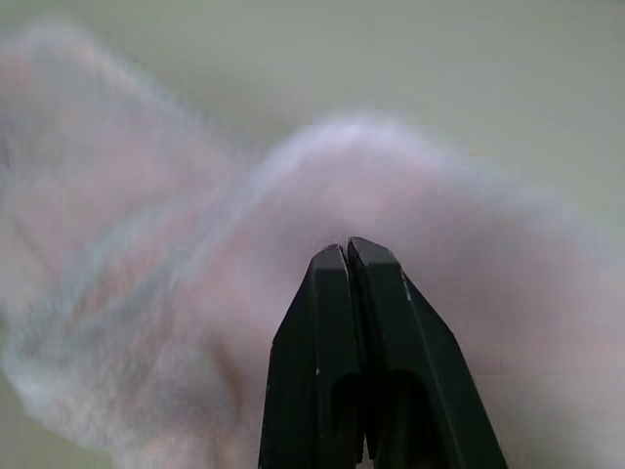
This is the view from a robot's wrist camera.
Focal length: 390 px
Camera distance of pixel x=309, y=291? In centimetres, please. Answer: ~7.4 cm
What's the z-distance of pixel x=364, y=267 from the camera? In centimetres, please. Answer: ~7.3 cm
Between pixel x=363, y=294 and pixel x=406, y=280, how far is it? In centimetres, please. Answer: ~0.8 cm
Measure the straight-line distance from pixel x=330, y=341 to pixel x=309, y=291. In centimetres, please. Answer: ~1.3 cm
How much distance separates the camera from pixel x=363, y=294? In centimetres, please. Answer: ~7.1 cm
